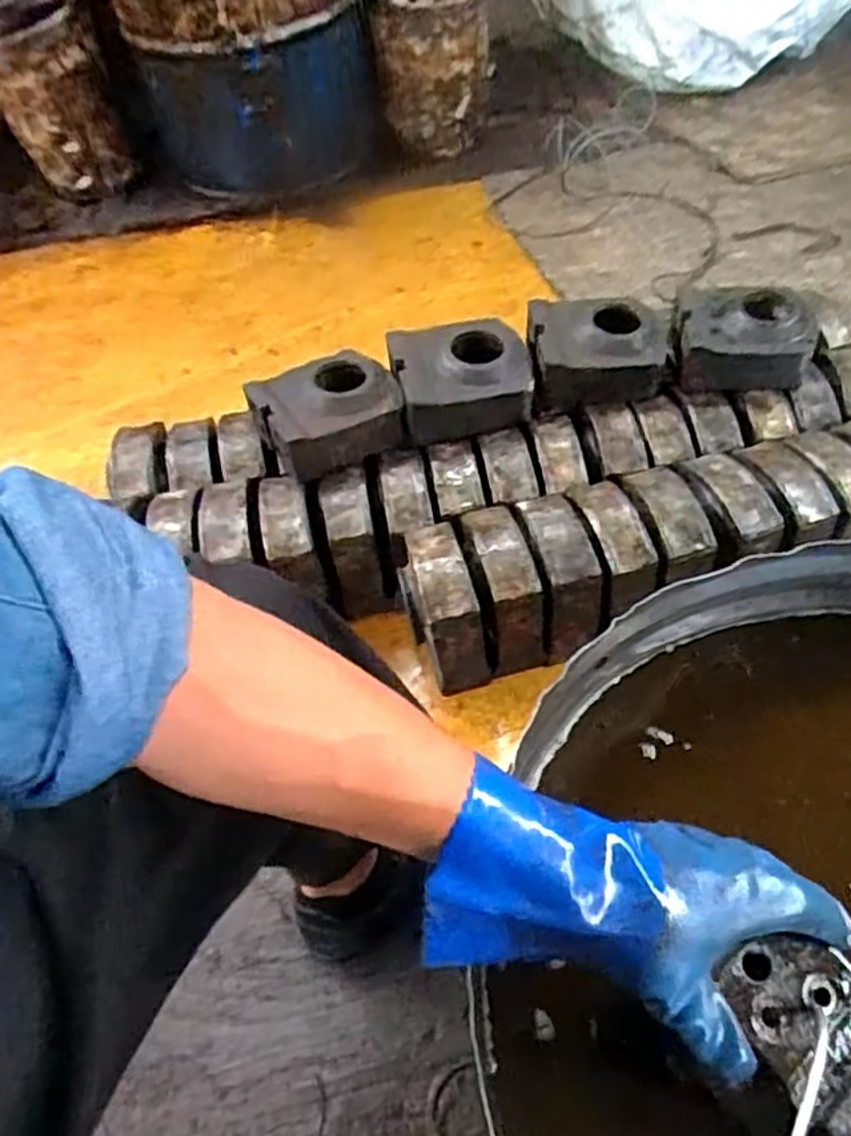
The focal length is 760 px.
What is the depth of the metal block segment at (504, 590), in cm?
101.3
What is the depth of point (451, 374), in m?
1.05
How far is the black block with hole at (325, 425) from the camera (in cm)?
106.2
